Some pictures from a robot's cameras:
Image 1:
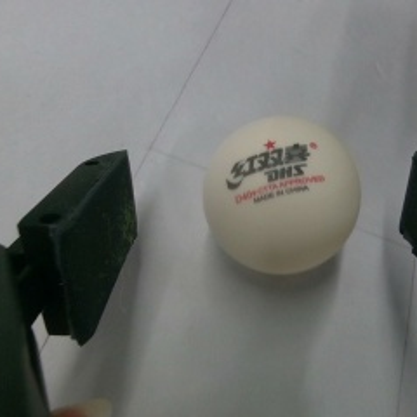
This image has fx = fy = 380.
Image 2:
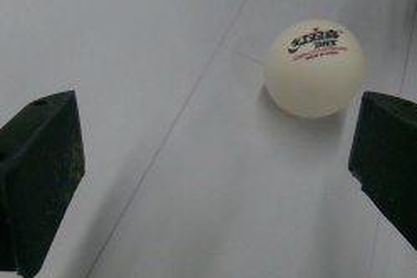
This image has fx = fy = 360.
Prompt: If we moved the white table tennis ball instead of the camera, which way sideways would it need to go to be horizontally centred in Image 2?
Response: left

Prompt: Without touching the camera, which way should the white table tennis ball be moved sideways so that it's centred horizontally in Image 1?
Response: left

